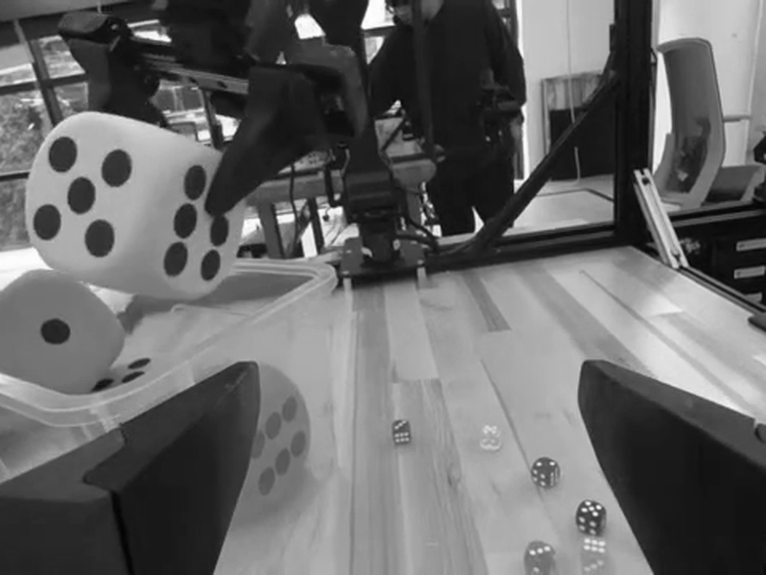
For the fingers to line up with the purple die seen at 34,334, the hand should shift 9 inches left.
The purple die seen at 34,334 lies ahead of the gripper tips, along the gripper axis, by 7 inches.
